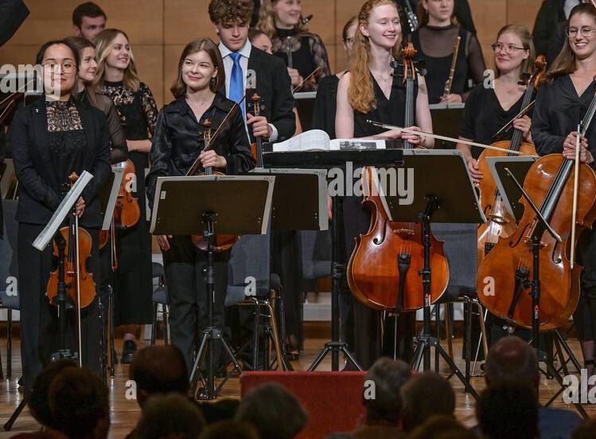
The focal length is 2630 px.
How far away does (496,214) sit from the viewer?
1065 cm

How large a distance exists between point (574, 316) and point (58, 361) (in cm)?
535

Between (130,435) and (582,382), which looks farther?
(582,382)

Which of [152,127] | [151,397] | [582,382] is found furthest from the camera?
[152,127]

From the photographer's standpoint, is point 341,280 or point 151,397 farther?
point 341,280

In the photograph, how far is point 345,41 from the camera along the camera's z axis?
13.3m

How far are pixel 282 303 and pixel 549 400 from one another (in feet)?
7.60

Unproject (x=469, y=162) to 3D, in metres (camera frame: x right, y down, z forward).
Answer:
(0.71, -0.24, 10.80)

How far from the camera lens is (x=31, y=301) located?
10141 millimetres

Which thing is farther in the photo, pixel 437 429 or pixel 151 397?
pixel 151 397

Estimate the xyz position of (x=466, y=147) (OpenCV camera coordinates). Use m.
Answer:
(0.72, -0.31, 11.27)

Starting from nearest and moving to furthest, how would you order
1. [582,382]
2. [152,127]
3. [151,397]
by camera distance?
[151,397] → [582,382] → [152,127]

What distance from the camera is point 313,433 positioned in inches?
298

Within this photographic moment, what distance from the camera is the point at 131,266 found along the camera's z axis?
12.1 metres

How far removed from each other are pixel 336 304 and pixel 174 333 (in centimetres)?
100

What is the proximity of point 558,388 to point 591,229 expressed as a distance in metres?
0.78

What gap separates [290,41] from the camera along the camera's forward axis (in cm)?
1373

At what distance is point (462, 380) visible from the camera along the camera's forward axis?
932cm

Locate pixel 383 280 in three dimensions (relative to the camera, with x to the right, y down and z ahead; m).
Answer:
(0.32, 0.22, 9.74)

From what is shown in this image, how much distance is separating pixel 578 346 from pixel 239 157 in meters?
3.07

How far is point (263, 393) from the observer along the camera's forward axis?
5.79 meters

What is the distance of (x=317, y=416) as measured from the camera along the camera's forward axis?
7579mm

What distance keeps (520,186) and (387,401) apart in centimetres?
328
